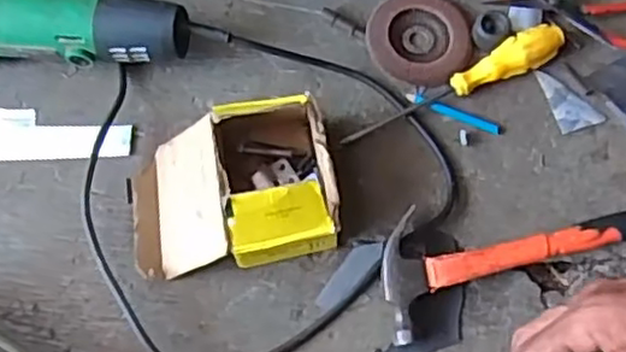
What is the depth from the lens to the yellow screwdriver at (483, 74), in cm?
63.1
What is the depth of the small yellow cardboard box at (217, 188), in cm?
56.3
